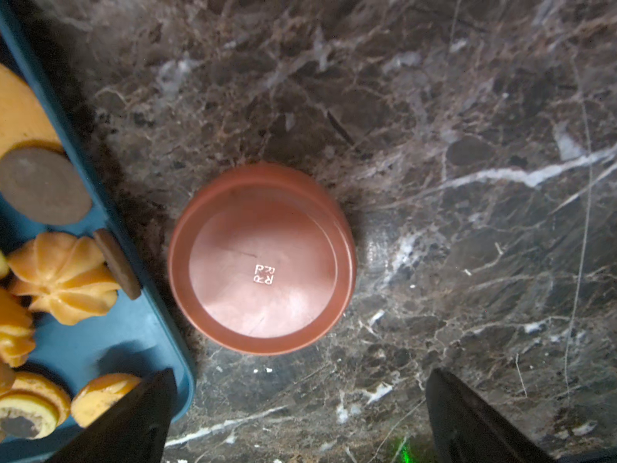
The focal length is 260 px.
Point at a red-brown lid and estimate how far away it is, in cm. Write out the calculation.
Location: (262, 259)
Edge pixels: (200, 191), (325, 332)
Apparent span = sqrt((325 - 200)^2 + (332 - 191)^2) = 188 px
Physical span ≈ 7.9 cm
Depth = focal length * physical span / apparent span = 260 * 7.9 / 188 = 10.9 cm
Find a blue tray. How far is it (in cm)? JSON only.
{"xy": [128, 341], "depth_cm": 13.7}
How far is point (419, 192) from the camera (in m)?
0.120
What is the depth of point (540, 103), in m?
0.109
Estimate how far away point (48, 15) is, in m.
0.092
